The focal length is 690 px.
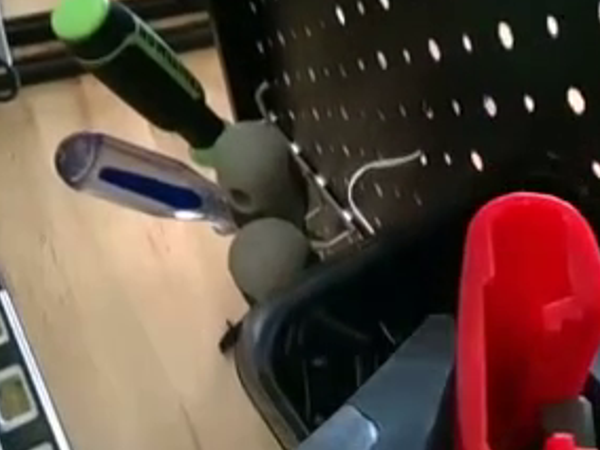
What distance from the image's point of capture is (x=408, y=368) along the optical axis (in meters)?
0.083

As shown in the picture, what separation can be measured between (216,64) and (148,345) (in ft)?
0.988

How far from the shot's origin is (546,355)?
80 mm

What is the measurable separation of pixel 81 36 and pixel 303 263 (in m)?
0.117

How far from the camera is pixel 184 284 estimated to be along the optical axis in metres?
0.573

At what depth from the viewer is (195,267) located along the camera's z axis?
581mm

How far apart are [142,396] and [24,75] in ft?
1.110

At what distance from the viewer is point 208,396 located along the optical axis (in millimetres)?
521

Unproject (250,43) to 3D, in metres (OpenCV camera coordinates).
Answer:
(-0.021, -0.083, 0.326)

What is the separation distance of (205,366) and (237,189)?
320 mm

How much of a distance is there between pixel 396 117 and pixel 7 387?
0.398 m

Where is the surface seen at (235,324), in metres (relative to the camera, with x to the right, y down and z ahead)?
(-0.045, 0.074, 0.533)

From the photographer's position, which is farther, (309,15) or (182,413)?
(182,413)

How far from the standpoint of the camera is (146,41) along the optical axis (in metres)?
0.269

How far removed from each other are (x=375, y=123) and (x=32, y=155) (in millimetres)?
473

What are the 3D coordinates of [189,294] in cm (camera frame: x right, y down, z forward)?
(-8.3, 5.5, 56.8)

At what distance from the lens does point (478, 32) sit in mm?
171

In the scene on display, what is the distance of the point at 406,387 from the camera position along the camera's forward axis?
0.078 m

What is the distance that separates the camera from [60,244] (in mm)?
596
